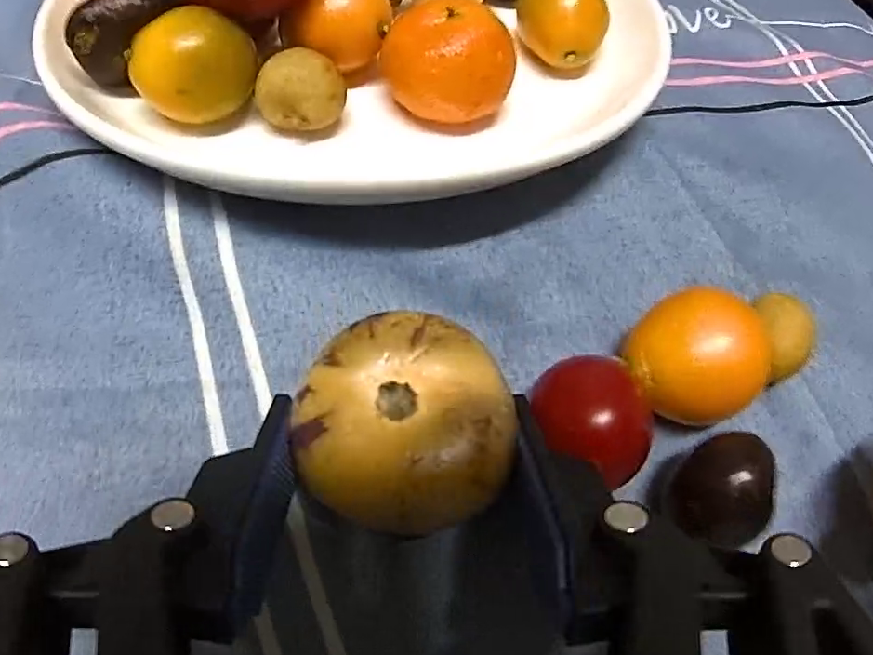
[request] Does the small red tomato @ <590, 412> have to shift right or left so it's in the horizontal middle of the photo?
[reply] Left.
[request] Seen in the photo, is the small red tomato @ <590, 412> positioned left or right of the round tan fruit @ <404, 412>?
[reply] Right.
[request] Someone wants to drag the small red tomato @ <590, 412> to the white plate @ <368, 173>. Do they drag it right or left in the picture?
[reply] Left.
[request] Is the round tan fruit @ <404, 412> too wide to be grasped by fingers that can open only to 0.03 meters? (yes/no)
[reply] Yes.
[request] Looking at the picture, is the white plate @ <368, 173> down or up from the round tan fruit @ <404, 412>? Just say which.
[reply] Up.
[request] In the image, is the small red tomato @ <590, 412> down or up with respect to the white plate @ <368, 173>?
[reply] Down.
